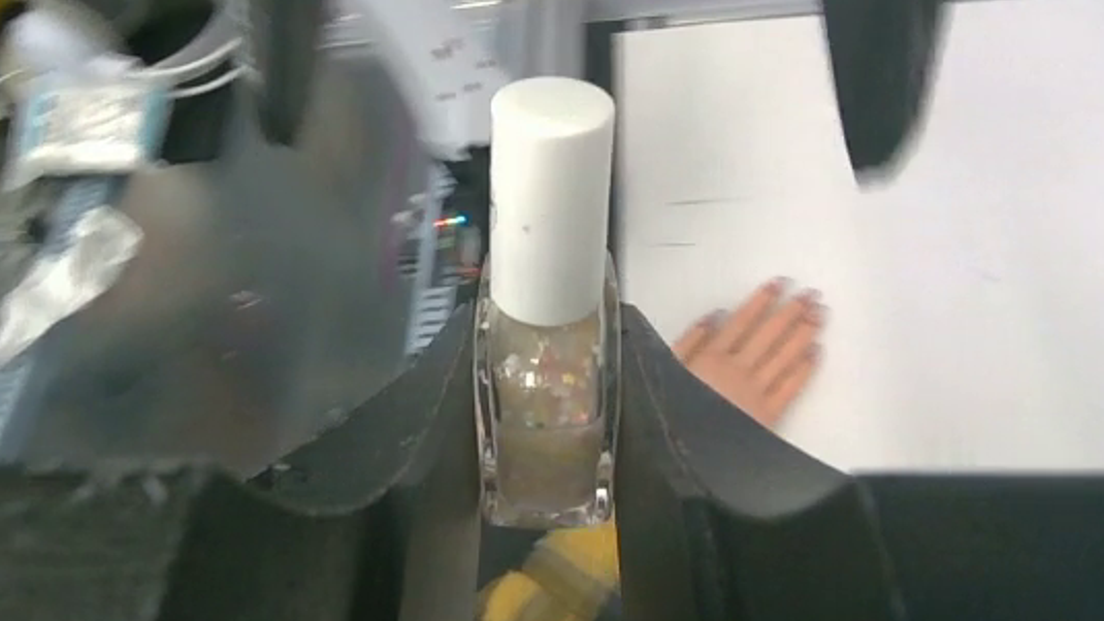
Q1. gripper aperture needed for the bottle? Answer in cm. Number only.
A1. 2.0

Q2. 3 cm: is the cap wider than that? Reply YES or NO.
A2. NO

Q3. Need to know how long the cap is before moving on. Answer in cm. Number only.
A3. 3.2

